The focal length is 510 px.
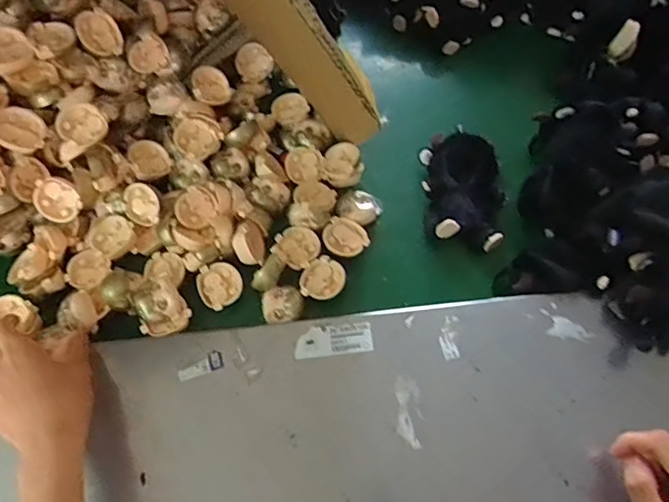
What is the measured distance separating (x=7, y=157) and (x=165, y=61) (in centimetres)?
20.9

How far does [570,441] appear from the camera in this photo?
0.464 m

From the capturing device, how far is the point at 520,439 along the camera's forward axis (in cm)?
46.4

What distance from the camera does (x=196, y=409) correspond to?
0.492 metres

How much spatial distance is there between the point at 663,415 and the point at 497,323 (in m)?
0.160

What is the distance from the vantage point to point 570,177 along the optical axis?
55.5cm

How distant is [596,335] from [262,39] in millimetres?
504

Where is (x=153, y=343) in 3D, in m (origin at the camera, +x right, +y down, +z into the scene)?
(-0.184, 0.095, 0.523)

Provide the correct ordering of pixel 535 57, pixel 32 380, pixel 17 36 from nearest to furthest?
pixel 32 380, pixel 17 36, pixel 535 57

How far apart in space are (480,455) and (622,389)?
0.149m

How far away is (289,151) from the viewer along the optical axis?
665 mm

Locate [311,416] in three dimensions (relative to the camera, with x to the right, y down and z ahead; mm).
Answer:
(-22, 155, 482)

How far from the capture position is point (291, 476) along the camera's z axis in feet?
1.500

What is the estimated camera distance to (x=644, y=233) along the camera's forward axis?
501mm

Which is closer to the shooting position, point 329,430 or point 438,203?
point 329,430

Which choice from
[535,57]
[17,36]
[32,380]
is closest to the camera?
[32,380]

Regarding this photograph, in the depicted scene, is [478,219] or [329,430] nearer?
[329,430]

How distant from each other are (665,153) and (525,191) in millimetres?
175

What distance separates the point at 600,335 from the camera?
0.502 metres

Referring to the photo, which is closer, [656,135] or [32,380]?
[32,380]

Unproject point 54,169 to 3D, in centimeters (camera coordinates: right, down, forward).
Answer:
(-31.7, -9.2, 58.2)

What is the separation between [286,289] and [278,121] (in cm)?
25.5

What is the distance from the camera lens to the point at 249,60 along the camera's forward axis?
701 mm
